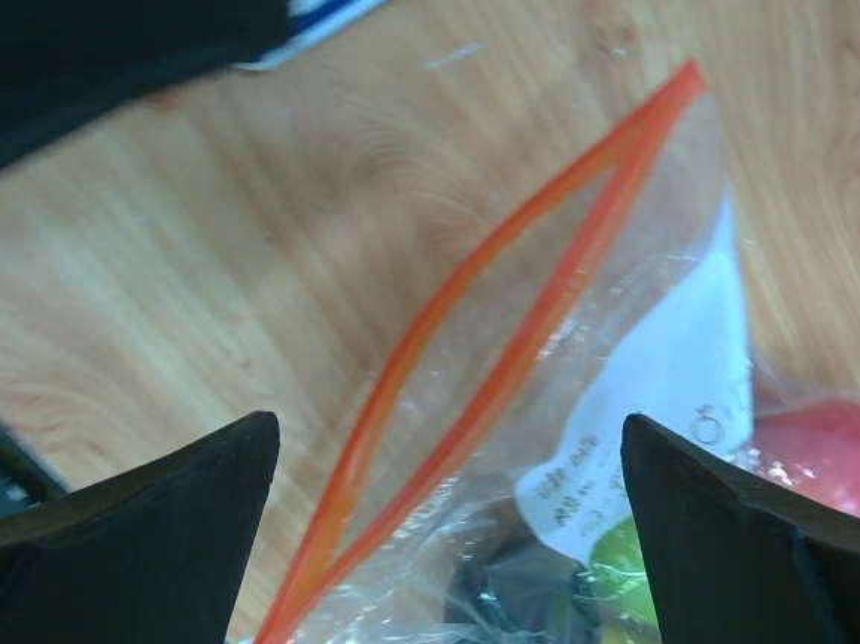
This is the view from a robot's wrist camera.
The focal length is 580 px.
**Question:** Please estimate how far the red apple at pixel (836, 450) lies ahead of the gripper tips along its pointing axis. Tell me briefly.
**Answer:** 0.041 m along the approach axis.

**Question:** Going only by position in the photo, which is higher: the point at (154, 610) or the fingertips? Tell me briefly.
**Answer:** In the photo, the fingertips appear higher than the point at (154, 610).

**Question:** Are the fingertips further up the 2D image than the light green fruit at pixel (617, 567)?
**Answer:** Yes.

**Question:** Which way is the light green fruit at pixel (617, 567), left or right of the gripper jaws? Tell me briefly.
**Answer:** Right!

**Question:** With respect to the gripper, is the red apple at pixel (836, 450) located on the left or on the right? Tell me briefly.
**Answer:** Going by the photo, right.

